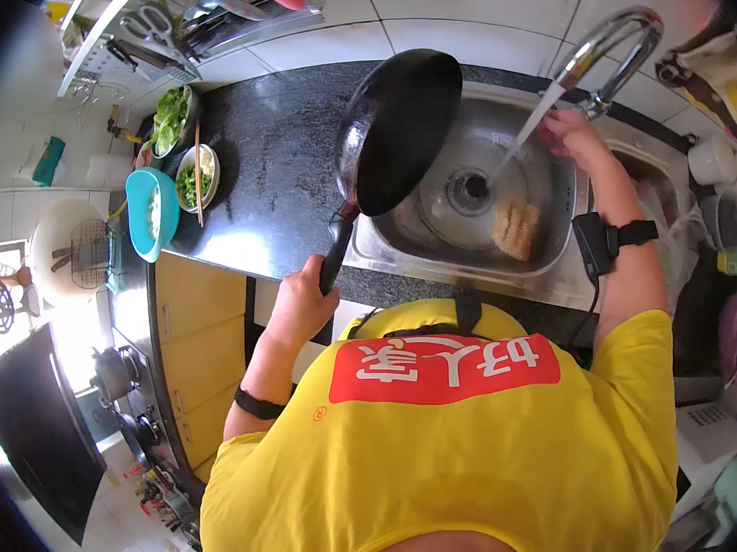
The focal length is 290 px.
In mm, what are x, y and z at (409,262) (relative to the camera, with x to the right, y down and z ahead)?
(73, -24, 505)

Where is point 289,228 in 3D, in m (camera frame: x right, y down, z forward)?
(-0.167, -0.100, 0.577)

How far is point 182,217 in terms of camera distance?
0.69m

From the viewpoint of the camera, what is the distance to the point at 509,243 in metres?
0.51

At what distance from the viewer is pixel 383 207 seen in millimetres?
449

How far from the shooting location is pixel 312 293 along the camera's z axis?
1.086 feet

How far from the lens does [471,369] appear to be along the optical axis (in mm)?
222

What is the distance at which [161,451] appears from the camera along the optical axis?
995 mm

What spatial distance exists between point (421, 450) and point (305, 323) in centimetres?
20.2

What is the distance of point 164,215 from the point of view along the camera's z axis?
23.35 inches

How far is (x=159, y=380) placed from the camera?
87.6 cm

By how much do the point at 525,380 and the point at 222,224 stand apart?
702 millimetres

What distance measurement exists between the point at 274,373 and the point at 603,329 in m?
0.38

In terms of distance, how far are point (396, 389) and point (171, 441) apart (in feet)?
4.58

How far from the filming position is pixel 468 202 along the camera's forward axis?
1.858 feet

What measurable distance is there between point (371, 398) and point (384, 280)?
0.33 meters

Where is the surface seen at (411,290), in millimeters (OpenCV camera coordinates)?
(77, 26, 511)

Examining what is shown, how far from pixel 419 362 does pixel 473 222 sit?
45.7cm
